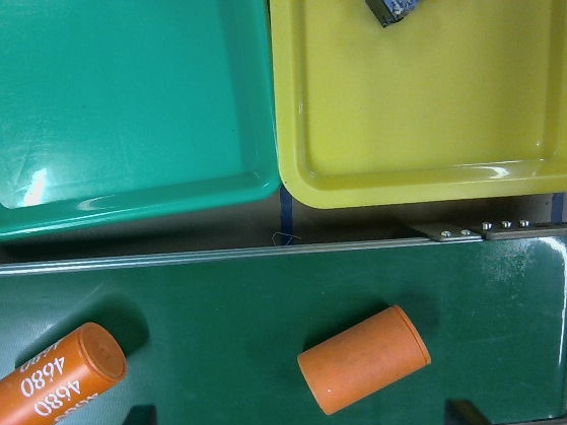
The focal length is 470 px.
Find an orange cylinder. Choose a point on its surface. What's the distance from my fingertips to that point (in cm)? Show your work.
Where the fingertips would meet: at (298, 416), depth ≈ 16.0 cm
Orange cylinder: at (83, 364), depth ≈ 30.0 cm
Ahead = object depth − fingertip depth = 30.0 − 16.0 = 14.0 cm
Right of the fingertips ≈ -12.8 cm
Down from the fingertips ≈ 1.9 cm
Total distance = √(ahead² + right² + down²) = √(14.0² + (-12.8)² + 1.9²) = 19.1 cm
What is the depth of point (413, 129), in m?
0.38
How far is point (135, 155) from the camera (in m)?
0.37
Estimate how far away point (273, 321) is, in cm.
33.9
